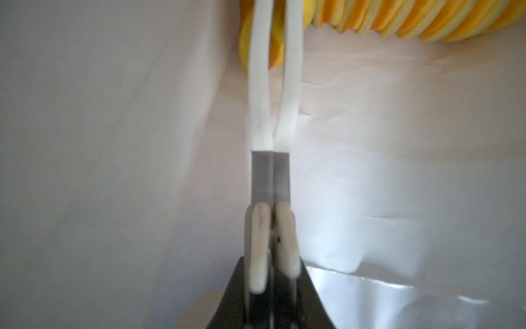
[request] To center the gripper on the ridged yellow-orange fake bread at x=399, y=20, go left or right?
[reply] right
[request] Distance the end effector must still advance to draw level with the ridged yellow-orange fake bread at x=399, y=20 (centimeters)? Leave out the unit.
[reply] 13.0
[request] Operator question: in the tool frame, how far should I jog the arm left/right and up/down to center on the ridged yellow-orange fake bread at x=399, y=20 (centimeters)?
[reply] right 11.6, then up 11.9
